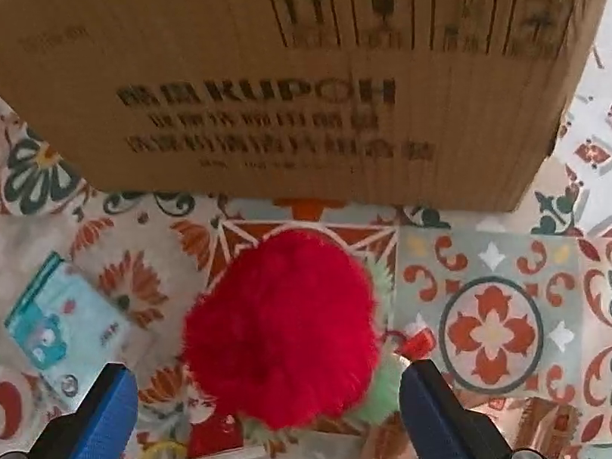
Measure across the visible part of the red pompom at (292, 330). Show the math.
Real size ≈ 7.2 cm
Edges: (291, 228), (293, 429)
Apparent size = √((293 − 291)² + (429 − 228)²) = 201 px
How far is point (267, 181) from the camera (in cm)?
21.5
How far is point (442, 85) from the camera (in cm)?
12.8
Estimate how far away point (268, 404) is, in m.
0.151
